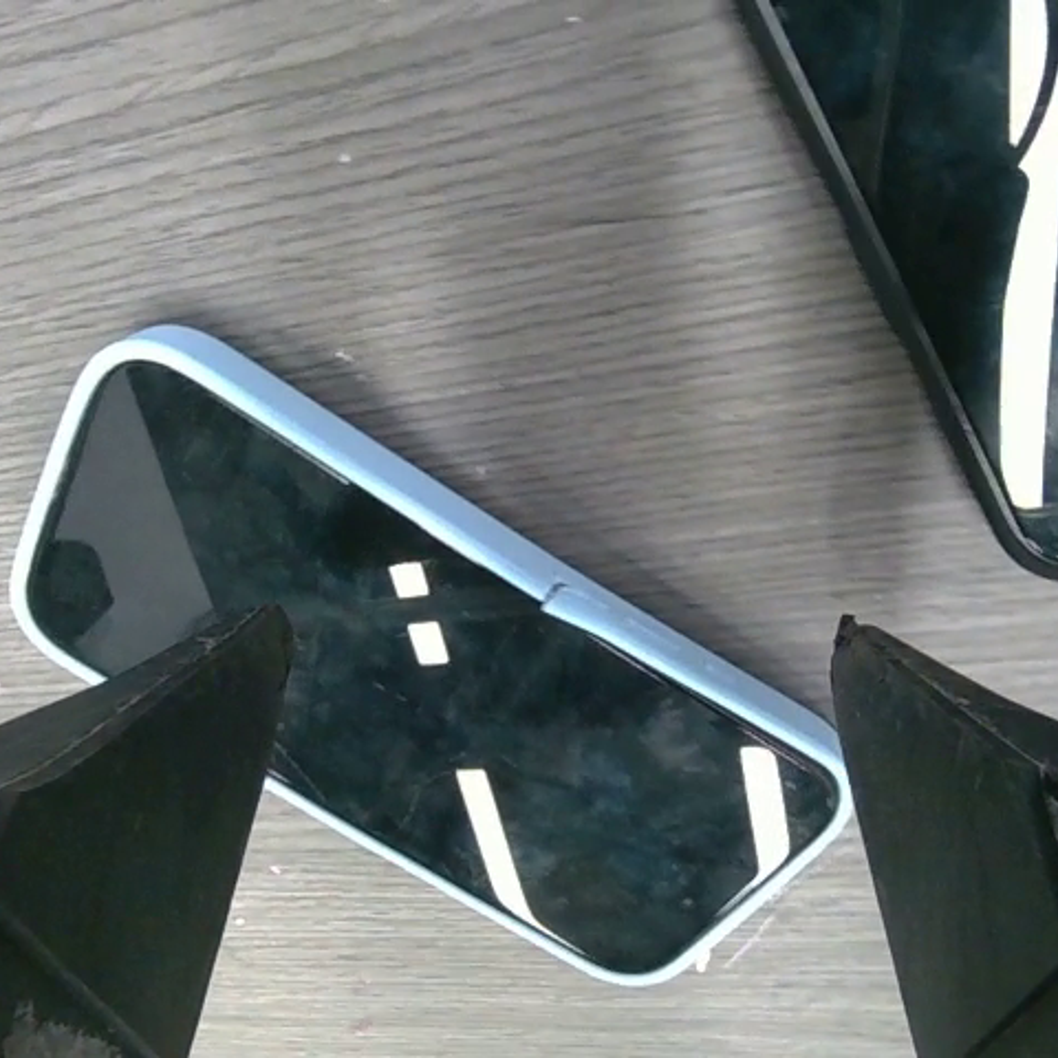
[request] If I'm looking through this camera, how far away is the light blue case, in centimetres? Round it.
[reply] Around 15 centimeters
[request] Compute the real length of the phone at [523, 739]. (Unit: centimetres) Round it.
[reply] Around 15 centimeters
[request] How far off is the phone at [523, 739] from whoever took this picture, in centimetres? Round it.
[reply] Around 18 centimeters
